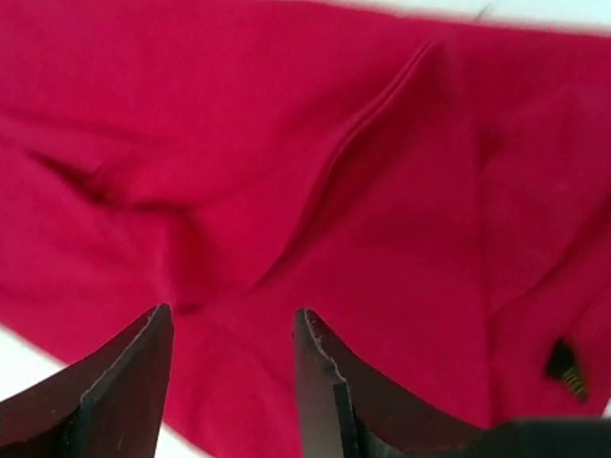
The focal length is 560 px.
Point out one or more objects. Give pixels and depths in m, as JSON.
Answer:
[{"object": "red t-shirt", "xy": [227, 123], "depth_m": 0.252}, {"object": "small dark label", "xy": [568, 364], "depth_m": 0.210}]

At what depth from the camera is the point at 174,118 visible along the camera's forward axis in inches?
10.30

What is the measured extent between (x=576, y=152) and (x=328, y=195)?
0.092 metres

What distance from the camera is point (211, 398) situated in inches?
10.69

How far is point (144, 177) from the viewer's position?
10.58 inches

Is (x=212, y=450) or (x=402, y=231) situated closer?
(x=402, y=231)

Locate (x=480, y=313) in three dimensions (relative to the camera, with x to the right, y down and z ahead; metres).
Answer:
(0.068, 0.033, 0.222)

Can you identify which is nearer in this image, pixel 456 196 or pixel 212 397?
pixel 456 196

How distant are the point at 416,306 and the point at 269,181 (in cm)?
8.2

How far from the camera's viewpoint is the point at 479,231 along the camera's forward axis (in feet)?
0.707

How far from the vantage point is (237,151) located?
25.2 centimetres

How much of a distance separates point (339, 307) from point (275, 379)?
1.91 inches

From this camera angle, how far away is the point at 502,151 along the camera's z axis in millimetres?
208

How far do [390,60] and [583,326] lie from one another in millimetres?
122

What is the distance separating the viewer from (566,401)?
0.215 meters

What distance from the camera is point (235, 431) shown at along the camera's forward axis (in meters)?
0.270

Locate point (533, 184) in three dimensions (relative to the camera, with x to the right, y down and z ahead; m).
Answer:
(0.079, -0.015, 0.204)

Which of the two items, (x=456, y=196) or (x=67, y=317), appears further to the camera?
(x=67, y=317)
